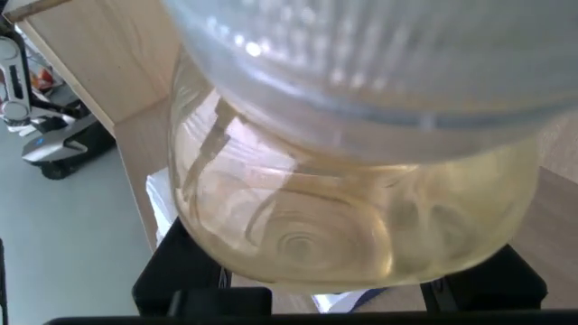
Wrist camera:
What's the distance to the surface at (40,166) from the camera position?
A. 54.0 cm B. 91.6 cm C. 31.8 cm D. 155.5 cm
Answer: D.
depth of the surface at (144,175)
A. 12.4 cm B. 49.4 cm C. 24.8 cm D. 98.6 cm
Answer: B.
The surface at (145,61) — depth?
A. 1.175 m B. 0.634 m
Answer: B.
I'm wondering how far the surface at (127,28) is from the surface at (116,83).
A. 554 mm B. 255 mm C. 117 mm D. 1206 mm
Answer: C.
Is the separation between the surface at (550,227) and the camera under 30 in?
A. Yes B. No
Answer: A.
